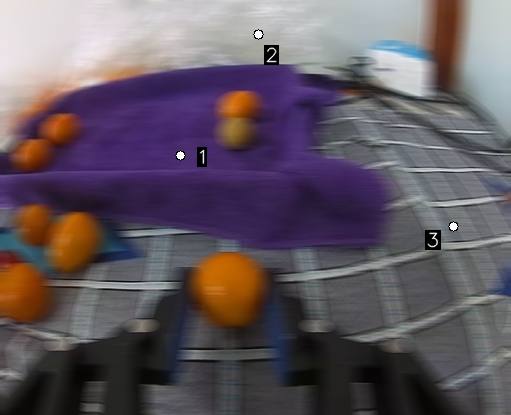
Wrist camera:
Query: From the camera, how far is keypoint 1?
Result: 21.2 centimeters
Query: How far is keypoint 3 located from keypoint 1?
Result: 21.5 centimeters
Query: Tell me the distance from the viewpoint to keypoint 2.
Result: 33.6 centimeters
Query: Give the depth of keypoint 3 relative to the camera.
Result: 14.6 centimeters
